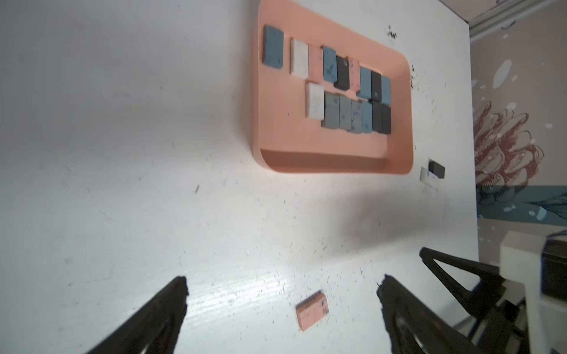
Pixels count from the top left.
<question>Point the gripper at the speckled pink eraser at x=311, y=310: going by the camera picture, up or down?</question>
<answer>down</answer>
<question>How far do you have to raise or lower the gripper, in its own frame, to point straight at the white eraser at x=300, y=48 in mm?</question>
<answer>up by 107 millimeters</answer>
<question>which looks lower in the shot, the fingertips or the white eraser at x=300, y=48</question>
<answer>the fingertips</answer>
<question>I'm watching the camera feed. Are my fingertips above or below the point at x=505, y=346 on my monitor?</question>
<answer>above</answer>
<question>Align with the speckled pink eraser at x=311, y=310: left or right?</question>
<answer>right</answer>
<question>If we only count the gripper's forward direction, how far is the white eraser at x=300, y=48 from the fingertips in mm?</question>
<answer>about 249 millimeters</answer>
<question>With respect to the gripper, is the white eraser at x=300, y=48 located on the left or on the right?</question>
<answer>right</answer>
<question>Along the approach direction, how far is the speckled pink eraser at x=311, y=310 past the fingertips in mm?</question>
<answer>about 94 millimeters</answer>
